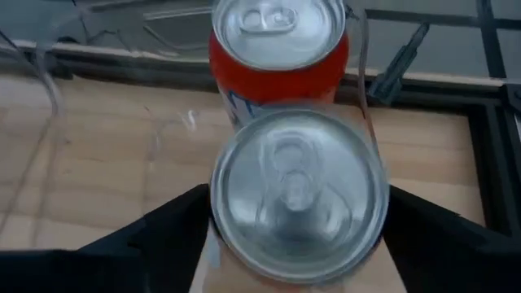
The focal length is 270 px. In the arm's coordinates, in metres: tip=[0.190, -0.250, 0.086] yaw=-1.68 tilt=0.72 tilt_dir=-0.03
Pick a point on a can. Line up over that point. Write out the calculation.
Can: at (299, 186)
Spot straight below the gripper: (288, 193)
Gap right in the picture ~ 0.003 m
Gap up in the picture ~ -0.003 m
Picture right, in the arm's axes = (cos(yaw), sin(yaw)) = (cos(-1.68), sin(-1.68)) = (-0.109, -0.994)
Picture up, in the arm's axes = (-sin(yaw), cos(yaw)) = (0.994, -0.109)
Move = gap right * picture right + gap up * picture up = 0.003 * (-0.109, -0.994) + (-0.003) * (0.994, -0.109) = (-0.003, -0.003) m
New position = tip + move = (0.190, -0.250) + (-0.003, -0.003) = (0.187, -0.253) m
Distance to move = sqrt((-0.003)**2 + (-0.003)**2) = 0.004 m
Lined up before the move (within 0.02 m)? 0.004 < 0.02, so yes
